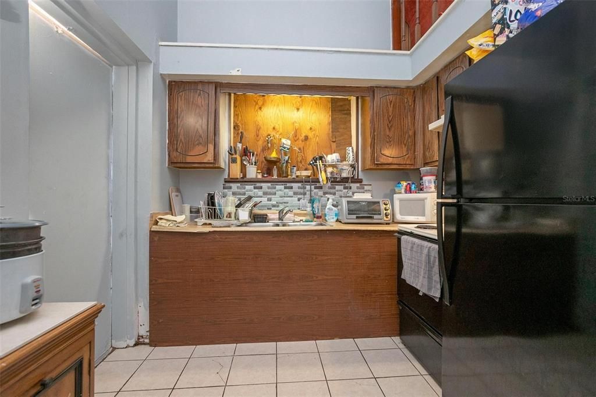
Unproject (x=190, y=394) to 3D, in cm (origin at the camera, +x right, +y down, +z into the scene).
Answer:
(-58, 105, 150)

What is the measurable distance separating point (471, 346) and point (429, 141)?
1.75m

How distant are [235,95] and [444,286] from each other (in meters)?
2.55

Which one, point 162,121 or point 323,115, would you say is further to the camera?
point 323,115

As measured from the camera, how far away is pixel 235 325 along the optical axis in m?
2.04

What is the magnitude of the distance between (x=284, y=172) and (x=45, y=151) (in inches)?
72.1

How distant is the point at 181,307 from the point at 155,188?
901mm

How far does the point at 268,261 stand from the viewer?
2.06 m

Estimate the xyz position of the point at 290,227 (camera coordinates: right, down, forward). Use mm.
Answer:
(-54, 218, 2086)

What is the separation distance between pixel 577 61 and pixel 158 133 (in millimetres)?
2361

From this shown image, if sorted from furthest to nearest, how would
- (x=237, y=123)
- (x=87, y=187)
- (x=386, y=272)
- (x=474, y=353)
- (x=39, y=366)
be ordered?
(x=237, y=123) → (x=386, y=272) → (x=87, y=187) → (x=474, y=353) → (x=39, y=366)

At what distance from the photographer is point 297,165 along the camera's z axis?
295 centimetres

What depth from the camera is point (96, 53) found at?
5.95ft

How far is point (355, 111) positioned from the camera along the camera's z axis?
2.94m

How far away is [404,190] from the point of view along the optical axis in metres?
2.63

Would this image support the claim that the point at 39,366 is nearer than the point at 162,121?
Yes

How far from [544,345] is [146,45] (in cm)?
262

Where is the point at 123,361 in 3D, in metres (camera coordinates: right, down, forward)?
(-1.14, 1.06, 1.83)

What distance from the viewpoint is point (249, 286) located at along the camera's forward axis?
204 cm

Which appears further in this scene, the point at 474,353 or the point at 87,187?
the point at 87,187

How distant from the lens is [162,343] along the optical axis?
201 centimetres

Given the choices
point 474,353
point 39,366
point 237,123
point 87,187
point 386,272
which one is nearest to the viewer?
point 39,366

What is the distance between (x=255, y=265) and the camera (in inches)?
80.8
